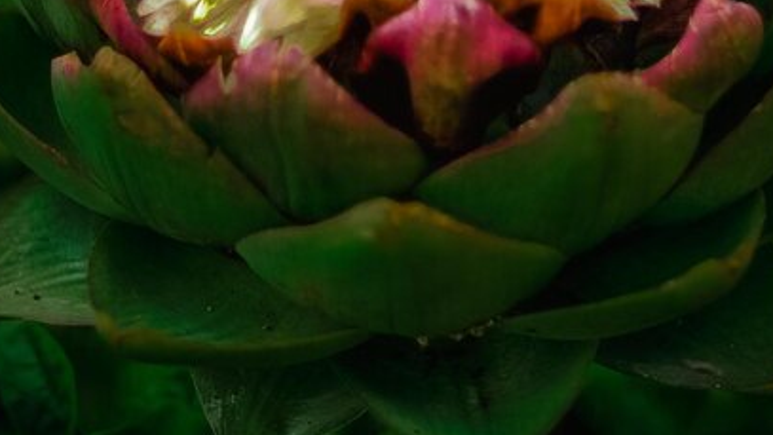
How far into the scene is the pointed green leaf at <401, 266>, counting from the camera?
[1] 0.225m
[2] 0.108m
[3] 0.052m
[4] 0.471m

[1]

